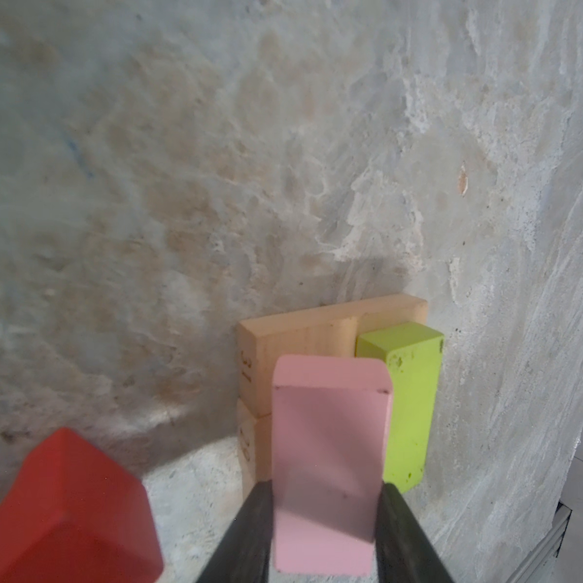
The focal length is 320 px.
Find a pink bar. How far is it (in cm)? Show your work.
Pixel: (333, 395)
Edges: (272, 463), (382, 468)
Size in the image = sqrt((382 - 272)^2 + (468 - 463)^2) = 110 px
True size: about 2.8 cm
Distance = focal length * true size / size in the image = 320 * 2.8 / 110 = 8.1 cm
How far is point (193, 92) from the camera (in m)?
0.079
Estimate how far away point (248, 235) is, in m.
0.096
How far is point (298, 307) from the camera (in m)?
0.113
